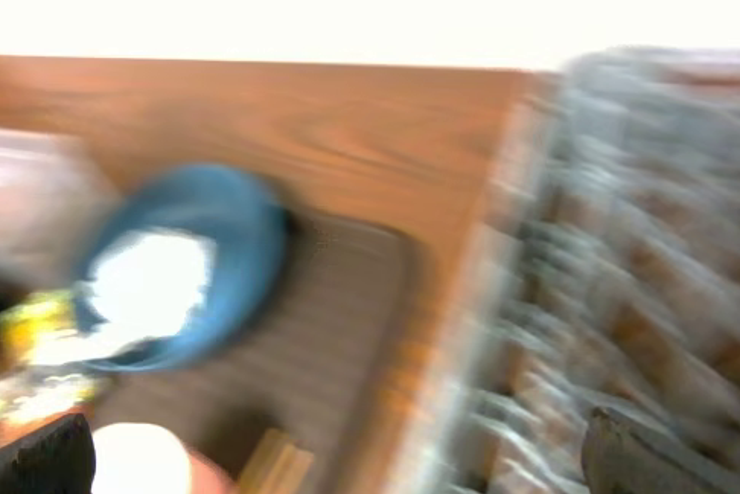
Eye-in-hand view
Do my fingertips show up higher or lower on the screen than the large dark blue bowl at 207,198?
Lower.
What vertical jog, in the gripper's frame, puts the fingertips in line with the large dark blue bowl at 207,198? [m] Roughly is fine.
Down 0.06 m.
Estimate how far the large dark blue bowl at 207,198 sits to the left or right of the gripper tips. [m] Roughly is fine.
Left 0.12 m.
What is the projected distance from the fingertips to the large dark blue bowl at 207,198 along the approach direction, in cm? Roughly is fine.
About 39 cm.
